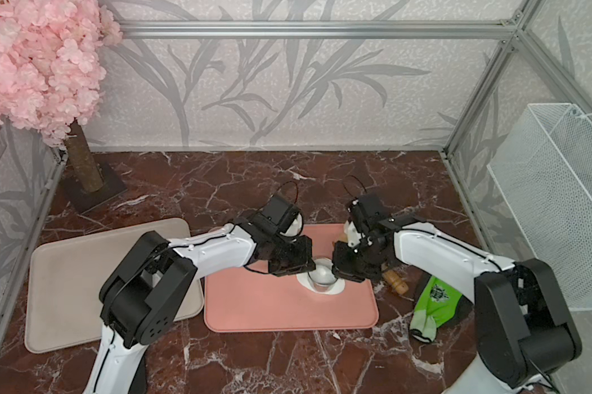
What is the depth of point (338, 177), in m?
1.168
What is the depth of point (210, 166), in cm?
119.1
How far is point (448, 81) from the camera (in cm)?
110.2
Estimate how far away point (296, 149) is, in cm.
124.3
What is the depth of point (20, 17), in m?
0.673
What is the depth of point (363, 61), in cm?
106.5
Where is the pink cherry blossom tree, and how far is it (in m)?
(22, 37), 0.700 m
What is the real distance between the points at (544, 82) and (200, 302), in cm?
86.6
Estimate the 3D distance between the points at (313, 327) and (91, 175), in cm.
67.1
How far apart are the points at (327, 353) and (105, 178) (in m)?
0.723
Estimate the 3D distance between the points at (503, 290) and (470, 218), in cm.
70.7
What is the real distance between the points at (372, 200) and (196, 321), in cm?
45.3
